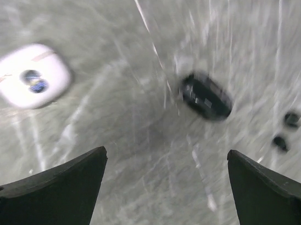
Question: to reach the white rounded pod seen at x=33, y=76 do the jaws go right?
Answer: no

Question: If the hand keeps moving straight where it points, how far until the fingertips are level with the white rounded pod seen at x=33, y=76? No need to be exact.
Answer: 2 in along the approach axis.

